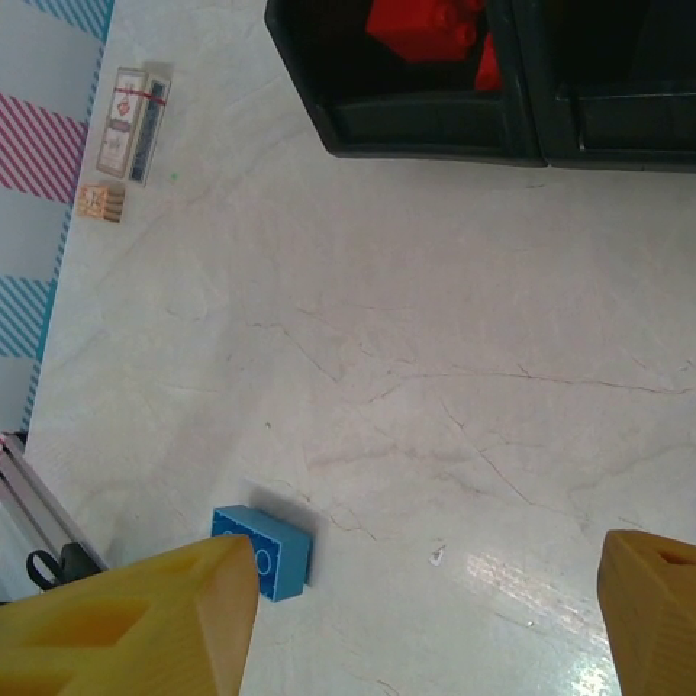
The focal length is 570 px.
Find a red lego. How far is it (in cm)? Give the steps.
Location: (425, 29)
Edge pixels: (367, 31), (476, 31)
Size in the image = 476 - 367 = 109 px
Real size ≈ 5.0 cm
Depth = focal length · real size / size in the image = 570 · 5.0 / 109 = 26.1 cm
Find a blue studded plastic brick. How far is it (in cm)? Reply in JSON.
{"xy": [280, 544], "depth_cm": 28.8}
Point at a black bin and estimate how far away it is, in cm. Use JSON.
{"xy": [373, 105], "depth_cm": 24.3}
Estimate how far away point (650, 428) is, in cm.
20.3
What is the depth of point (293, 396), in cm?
32.7
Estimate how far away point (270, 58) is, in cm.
37.0
